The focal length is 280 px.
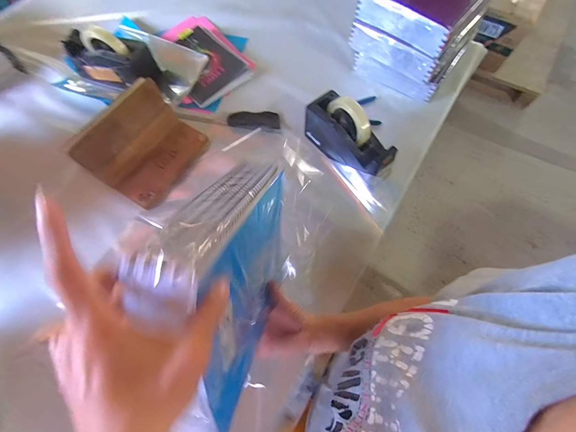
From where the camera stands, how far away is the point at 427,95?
0.649 metres

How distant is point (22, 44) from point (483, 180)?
76.01 inches

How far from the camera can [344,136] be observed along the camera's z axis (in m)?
0.548

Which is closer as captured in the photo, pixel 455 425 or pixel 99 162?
pixel 455 425

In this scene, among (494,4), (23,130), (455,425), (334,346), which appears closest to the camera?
(455,425)

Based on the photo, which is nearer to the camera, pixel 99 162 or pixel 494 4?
pixel 99 162

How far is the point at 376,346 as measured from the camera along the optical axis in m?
0.272

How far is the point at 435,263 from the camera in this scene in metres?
1.320

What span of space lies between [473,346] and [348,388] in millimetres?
144

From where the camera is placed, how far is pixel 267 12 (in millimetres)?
796

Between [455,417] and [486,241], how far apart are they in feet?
4.734

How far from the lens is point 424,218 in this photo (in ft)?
4.603

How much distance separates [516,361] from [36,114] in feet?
3.189

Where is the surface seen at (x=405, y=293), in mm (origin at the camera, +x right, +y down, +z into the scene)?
(520, 344, 1250)

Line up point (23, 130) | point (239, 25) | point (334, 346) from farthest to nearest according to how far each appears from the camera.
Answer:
point (239, 25)
point (23, 130)
point (334, 346)

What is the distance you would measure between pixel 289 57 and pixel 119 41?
42.8 centimetres

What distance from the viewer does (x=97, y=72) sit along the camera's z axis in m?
0.678

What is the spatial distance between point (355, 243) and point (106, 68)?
0.691 metres

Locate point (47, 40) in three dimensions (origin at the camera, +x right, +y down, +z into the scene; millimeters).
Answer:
(-697, -510, 821)

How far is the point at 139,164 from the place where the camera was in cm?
58.2

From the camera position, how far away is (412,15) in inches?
21.35

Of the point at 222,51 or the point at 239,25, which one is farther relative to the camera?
the point at 239,25

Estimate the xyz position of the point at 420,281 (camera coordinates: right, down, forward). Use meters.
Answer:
(0.597, 0.297, 1.273)
